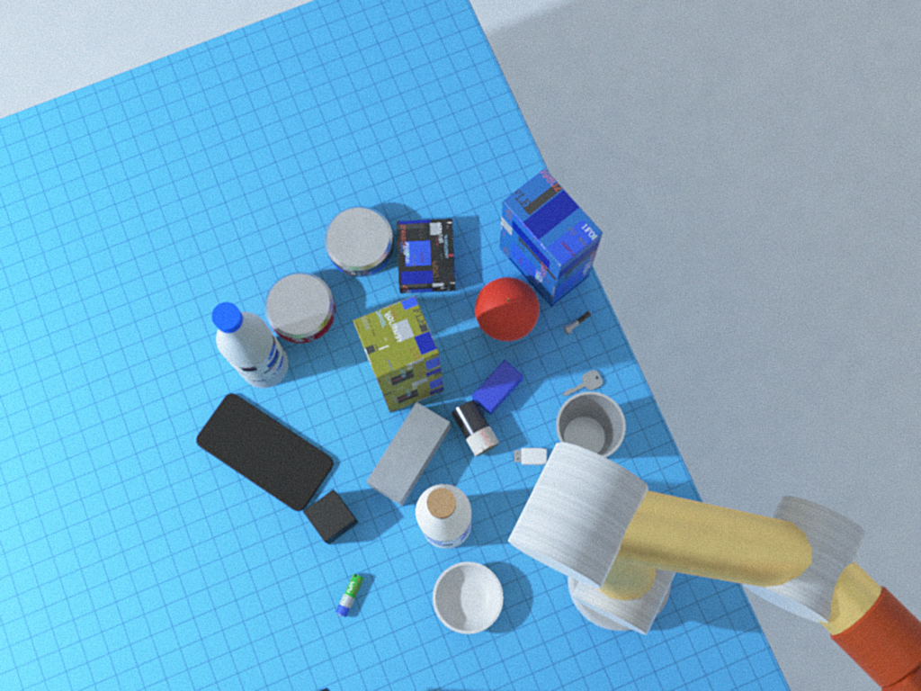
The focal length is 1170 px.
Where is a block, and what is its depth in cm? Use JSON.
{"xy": [330, 516], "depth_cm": 136.2}
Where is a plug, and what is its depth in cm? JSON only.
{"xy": [531, 456], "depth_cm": 141.2}
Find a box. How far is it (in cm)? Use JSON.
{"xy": [548, 237], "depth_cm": 131.0}
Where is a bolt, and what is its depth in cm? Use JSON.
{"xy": [576, 322], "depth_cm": 145.0}
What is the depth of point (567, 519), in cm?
98.5
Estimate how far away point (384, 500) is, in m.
1.410
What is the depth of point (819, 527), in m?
1.144
